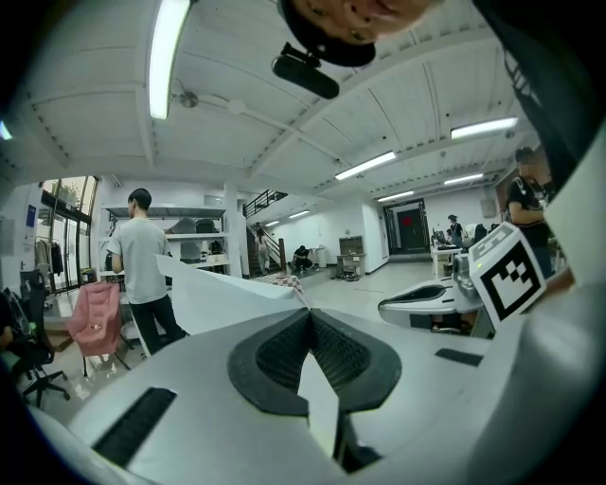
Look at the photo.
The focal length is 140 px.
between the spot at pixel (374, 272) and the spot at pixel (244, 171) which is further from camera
the spot at pixel (374, 272)
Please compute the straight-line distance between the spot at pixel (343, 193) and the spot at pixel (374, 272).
about 2.87 m
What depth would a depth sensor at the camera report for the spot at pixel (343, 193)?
about 4.66 m
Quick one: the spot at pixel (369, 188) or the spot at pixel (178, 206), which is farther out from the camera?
the spot at pixel (369, 188)
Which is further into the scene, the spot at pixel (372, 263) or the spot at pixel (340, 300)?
the spot at pixel (372, 263)
